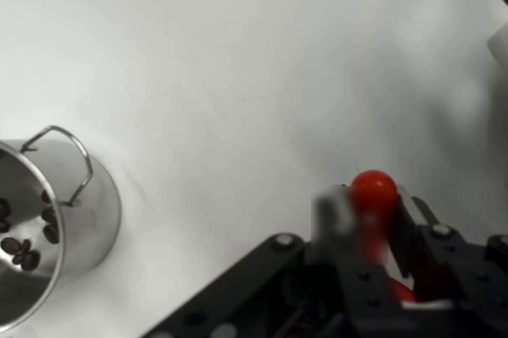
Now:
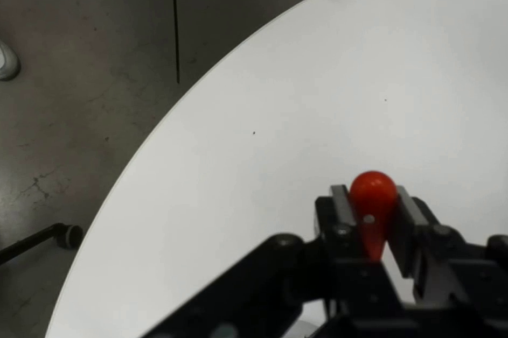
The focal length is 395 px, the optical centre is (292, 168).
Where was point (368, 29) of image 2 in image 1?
out of view
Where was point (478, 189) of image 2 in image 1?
[326, 21]
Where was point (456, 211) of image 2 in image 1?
[291, 45]
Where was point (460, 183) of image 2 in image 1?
[306, 8]
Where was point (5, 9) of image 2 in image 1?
out of view
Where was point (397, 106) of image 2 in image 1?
out of view
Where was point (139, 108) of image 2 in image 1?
out of view
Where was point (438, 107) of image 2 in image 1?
out of view
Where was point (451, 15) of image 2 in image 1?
out of view
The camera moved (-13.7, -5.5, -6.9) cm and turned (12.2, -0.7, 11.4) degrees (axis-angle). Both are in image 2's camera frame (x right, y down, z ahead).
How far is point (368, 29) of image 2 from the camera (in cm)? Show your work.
Same point in image 1: out of view, so can't triangulate
Depth ≈ 33.8 cm
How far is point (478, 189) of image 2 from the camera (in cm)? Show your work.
Same point in image 1: (326, 21)
Lens distortion: small
With the camera's turn undone = (326, 21) rotated by (-12.2, 0.7, -11.4) degrees = (309, 106)
Disparity in x = 309 - 478 = -169 px
Pixels from centre = 309 - 292 = 17 px
Depth = (focal length · move right - pixels from centre · move ahead) / disparity = (395 · (-13.7) - 17 · (-6.9)) / (-169) = (-5411.5 - (-117.3)) / (-169) = -5294.2 / (-169) = 31.3 cm
